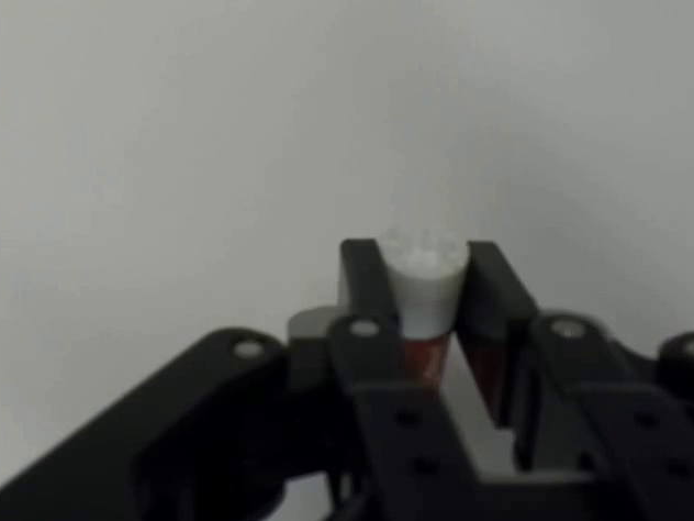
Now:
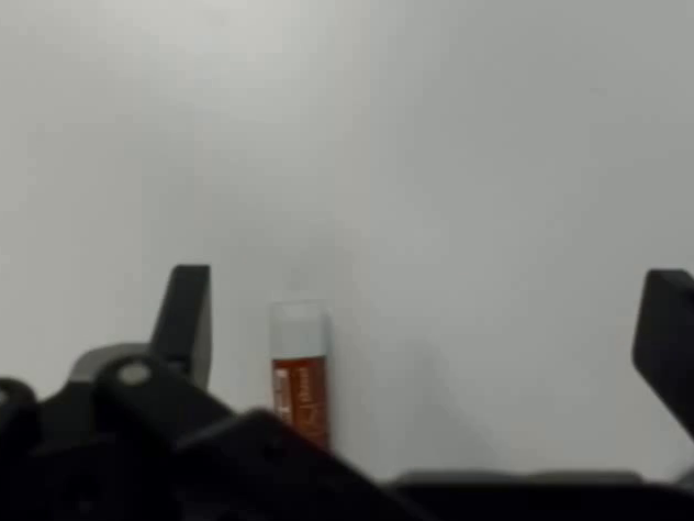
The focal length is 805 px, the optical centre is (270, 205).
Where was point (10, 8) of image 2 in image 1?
out of view
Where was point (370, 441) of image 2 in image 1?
hidden
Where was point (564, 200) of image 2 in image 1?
out of view
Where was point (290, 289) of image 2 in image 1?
[396, 80]
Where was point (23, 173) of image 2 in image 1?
out of view
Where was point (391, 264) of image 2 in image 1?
[520, 57]
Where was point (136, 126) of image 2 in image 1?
out of view
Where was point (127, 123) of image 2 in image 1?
out of view
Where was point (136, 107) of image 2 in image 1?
out of view
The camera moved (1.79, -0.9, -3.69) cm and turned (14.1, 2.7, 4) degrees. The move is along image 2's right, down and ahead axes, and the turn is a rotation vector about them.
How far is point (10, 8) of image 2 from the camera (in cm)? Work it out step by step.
In image 1: out of view, so can't triangulate
Depth by eye ≈ 28.4 cm
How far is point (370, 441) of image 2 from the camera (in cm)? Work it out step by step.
In image 1: hidden, so can't triangulate
Depth by eye ≈ 26.4 cm
